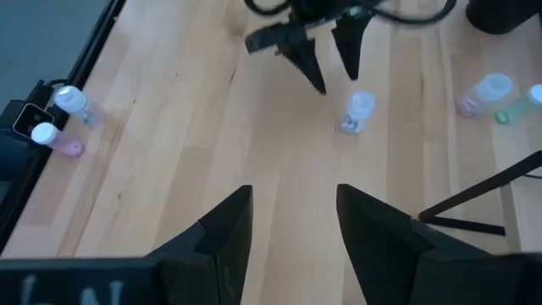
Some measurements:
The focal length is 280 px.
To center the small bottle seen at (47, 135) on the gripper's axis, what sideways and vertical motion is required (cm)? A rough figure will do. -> left 28 centimetres and down 4 centimetres
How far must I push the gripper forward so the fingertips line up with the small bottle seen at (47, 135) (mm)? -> approx. 220 millimetres
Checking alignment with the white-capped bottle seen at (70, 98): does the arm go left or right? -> left
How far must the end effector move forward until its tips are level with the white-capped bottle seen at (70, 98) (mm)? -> approx. 257 millimetres
